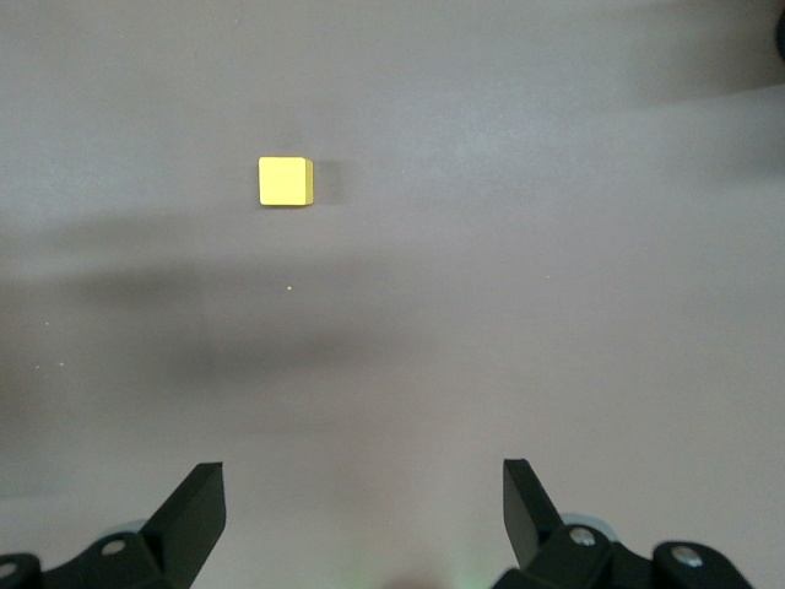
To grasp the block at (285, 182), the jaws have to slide left.
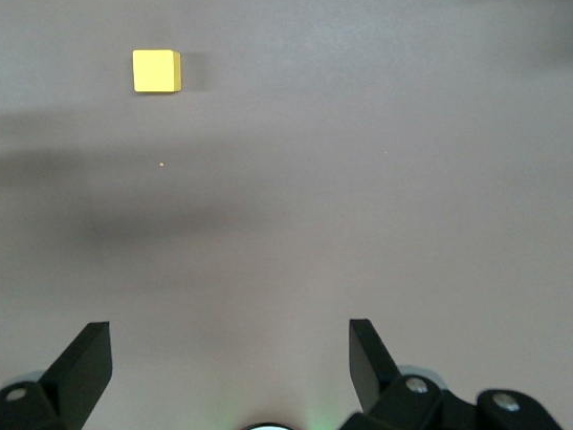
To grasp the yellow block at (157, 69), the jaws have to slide left.
